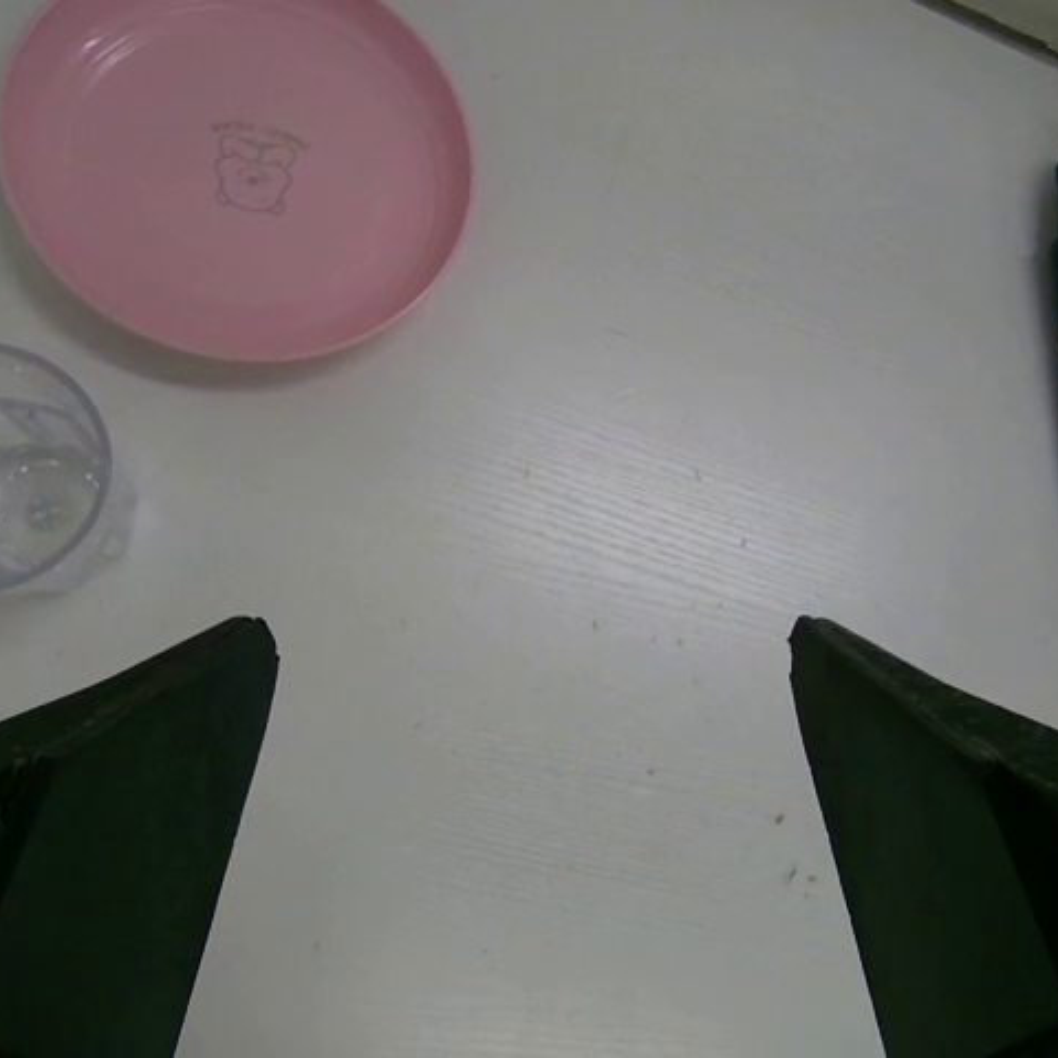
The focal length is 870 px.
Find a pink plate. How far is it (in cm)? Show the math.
Pixel: (230, 166)
Opposite edges: (3, 180), (470, 180)
Size in the image = 470 − 3 = 467 px
Real size ≈ 20.0 cm
Distance = focal length × real size / size in the image = 870 × 20.0 / 467 = 37.3 cm
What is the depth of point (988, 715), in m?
0.097
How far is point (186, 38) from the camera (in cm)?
39.8
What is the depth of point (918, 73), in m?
0.514
